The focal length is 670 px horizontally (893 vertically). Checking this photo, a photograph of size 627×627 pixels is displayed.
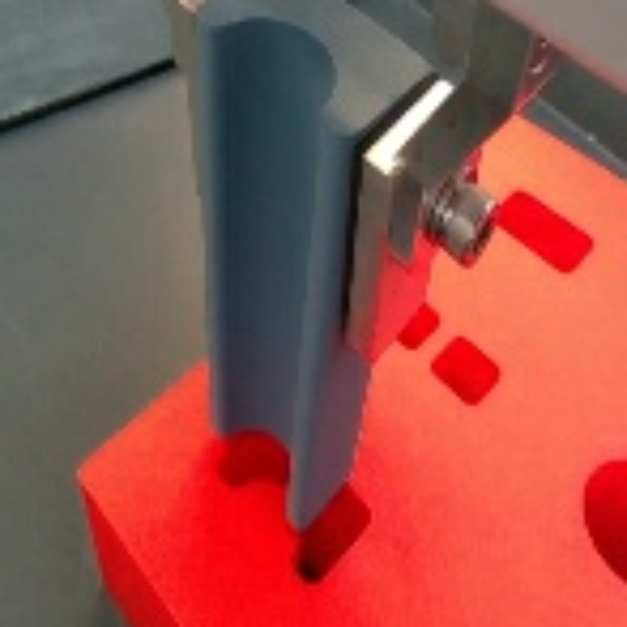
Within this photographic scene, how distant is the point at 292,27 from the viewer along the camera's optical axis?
124mm

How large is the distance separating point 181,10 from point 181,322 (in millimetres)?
176

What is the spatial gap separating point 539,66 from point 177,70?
33.8 centimetres

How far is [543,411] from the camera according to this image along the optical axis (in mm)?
214

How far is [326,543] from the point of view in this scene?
208 millimetres

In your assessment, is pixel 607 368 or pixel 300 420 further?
pixel 607 368

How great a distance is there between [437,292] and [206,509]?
0.341ft

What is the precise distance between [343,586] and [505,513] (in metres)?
0.051

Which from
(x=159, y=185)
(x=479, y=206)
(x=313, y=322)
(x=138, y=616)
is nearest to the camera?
(x=479, y=206)

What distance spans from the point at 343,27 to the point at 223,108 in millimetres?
26

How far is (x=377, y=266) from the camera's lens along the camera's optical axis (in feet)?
0.386

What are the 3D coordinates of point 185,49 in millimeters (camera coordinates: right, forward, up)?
(-25, 131, 39)

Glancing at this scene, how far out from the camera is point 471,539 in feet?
0.610

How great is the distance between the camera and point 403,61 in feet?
0.392

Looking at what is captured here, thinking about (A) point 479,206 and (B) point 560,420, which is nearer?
(A) point 479,206

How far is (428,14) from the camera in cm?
46.8

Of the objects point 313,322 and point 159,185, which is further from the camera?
point 159,185

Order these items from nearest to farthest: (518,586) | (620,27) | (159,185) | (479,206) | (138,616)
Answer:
(620,27) → (479,206) → (518,586) → (138,616) → (159,185)

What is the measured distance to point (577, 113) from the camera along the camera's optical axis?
1.318 ft

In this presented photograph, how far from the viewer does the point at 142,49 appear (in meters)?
0.399

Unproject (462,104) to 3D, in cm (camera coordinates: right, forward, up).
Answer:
(2.4, 11.3, 2.6)

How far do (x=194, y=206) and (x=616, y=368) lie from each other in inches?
8.02

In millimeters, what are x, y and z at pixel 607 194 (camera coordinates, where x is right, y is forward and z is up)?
(120, 280, 36)
